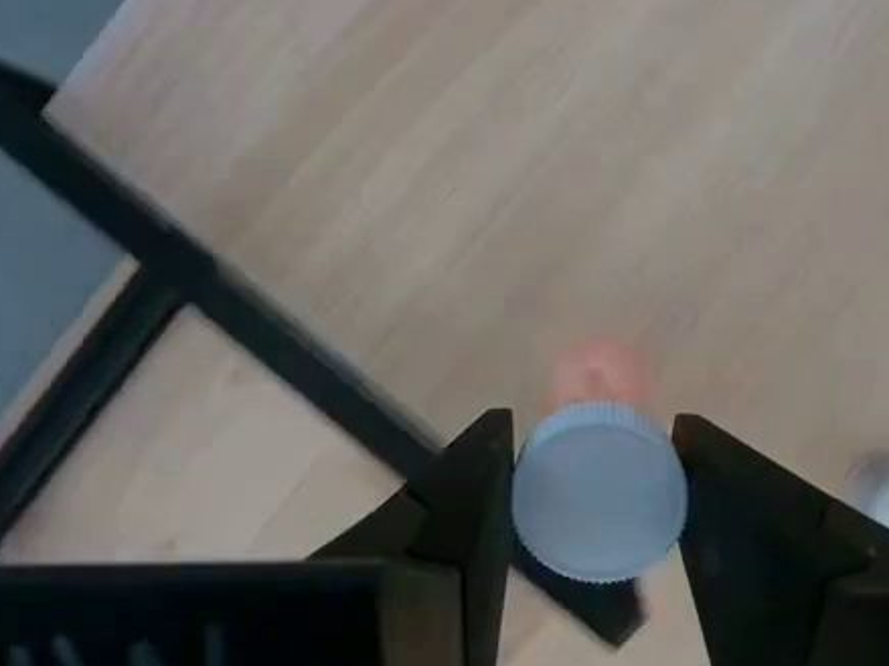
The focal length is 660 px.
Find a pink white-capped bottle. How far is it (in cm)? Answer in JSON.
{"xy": [596, 482], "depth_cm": 9.1}
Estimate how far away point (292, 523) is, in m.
0.325
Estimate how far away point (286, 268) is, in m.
0.170
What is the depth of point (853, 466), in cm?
31.9
